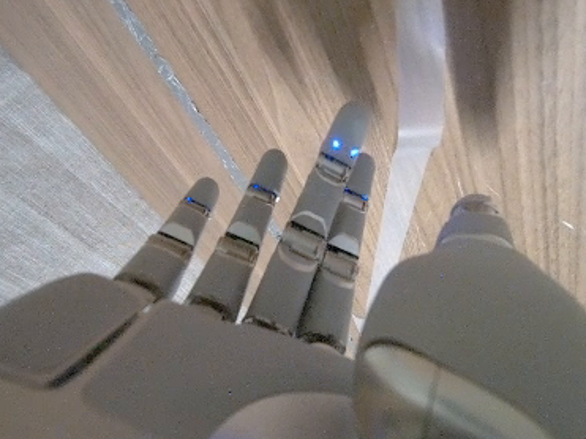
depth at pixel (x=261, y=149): 26.7 cm
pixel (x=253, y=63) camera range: 21.0 cm
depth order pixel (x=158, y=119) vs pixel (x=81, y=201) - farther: pixel (x=81, y=201)
